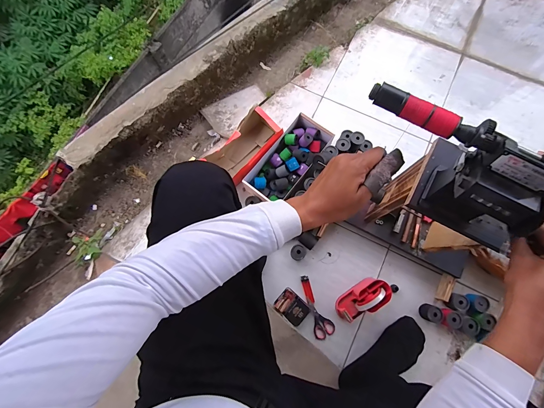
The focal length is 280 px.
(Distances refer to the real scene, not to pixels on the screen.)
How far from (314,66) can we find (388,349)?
0.95 m

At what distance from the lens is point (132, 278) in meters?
0.33

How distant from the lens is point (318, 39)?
108.9cm

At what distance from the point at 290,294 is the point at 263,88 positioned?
29.08 inches

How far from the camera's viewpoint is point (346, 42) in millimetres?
1051

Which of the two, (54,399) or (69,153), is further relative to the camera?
(69,153)

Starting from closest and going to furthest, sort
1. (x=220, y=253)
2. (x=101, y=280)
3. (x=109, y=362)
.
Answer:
1. (x=109, y=362)
2. (x=101, y=280)
3. (x=220, y=253)

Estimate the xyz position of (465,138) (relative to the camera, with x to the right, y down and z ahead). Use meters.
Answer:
(0.246, -0.083, 0.341)

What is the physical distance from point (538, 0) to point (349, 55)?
824 millimetres

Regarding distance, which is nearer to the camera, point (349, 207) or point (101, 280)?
point (101, 280)

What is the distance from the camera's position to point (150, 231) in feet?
1.46

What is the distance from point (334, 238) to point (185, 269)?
1.953 ft

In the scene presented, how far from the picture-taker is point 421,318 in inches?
31.64

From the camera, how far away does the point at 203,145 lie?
0.98 metres

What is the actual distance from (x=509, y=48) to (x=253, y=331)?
52.27 inches

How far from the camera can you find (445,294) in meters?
0.79

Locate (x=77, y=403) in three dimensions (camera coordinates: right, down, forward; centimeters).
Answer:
(-15.7, 16.0, 23.4)

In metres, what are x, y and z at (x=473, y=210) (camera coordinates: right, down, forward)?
(0.331, 0.009, 0.447)

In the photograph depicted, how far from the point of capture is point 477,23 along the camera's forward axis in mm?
1022

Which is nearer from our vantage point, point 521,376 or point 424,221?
point 521,376

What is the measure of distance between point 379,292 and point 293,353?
287 millimetres

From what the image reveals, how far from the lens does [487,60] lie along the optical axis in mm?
991

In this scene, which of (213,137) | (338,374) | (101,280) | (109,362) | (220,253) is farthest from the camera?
(213,137)
